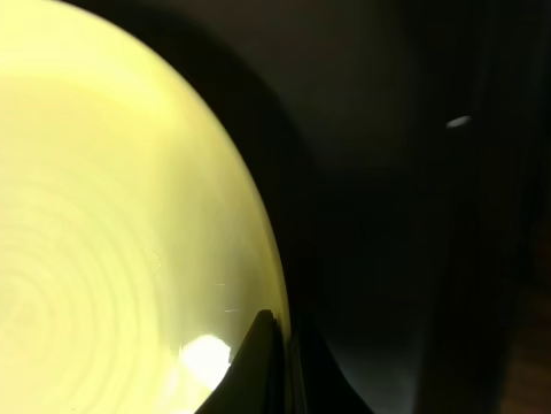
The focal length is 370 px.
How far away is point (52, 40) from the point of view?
4.37 inches

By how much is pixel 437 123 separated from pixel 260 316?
73mm

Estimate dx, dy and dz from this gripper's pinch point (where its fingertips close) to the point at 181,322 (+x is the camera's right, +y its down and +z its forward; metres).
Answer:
(-0.029, 0.001, 0.020)

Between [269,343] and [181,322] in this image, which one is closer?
[269,343]

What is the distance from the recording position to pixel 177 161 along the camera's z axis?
11.3cm

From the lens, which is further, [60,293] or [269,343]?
[60,293]

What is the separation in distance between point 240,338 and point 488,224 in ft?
0.258

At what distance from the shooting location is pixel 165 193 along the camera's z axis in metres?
0.114

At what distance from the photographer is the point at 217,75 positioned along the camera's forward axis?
0.375 ft

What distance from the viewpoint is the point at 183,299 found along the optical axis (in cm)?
11.4

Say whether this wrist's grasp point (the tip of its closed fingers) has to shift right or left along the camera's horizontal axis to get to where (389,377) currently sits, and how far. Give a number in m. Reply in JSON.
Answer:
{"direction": "right", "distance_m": 0.033}

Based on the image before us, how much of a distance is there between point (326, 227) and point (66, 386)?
0.323 feet

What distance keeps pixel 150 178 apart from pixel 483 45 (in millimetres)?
105

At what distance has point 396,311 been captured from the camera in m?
0.108

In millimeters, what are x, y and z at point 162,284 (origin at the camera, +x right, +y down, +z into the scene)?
(-35, 24, 115)

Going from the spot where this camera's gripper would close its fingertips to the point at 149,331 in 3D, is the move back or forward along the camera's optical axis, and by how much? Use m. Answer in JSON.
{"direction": "forward", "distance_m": 0.021}

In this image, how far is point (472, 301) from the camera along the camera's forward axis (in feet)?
0.345

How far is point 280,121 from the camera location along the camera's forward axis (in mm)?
112

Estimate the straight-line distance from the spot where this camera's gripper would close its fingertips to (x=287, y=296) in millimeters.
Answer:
18

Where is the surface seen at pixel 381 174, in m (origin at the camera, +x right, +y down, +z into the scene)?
(0.031, -0.010, 0.108)

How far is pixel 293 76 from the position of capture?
112mm

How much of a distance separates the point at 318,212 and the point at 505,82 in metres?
0.065

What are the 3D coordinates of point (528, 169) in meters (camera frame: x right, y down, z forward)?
(0.071, -0.011, 0.104)

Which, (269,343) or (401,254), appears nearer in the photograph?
(269,343)

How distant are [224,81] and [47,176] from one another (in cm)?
6.4
